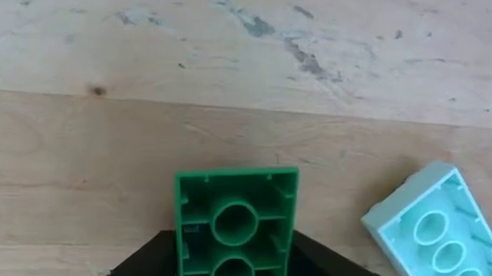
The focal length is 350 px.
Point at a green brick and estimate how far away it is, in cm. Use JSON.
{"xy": [235, 203], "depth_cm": 8.9}
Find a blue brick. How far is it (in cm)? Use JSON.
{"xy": [426, 225], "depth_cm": 11.7}
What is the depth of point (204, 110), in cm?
10.6
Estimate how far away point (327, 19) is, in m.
0.102
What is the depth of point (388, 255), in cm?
12.4
